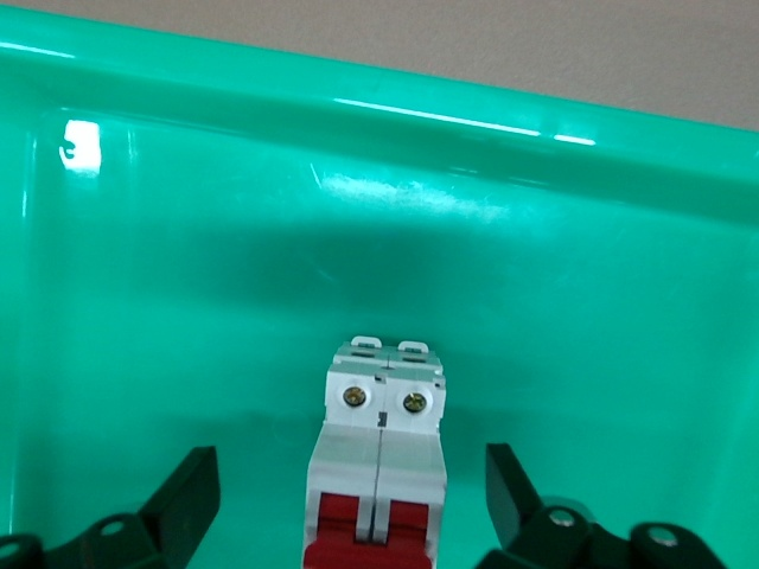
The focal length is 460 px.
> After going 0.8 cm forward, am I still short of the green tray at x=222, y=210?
yes
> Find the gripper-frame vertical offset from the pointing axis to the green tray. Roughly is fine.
up: 9 cm
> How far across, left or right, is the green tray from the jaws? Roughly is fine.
left: 5 cm
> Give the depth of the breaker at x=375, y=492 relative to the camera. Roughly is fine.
12 cm
